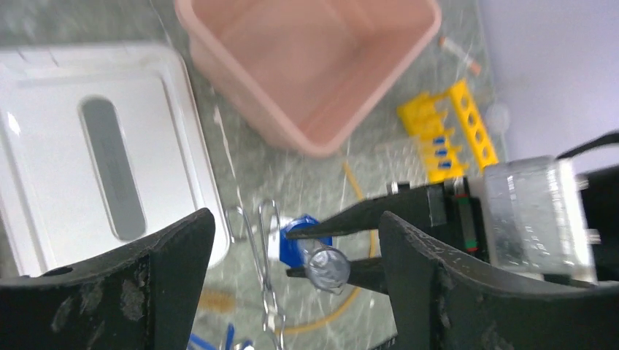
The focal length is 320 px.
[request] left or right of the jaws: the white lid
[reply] The answer is left.
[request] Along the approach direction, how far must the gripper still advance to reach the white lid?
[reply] Estimated 14.8 cm.
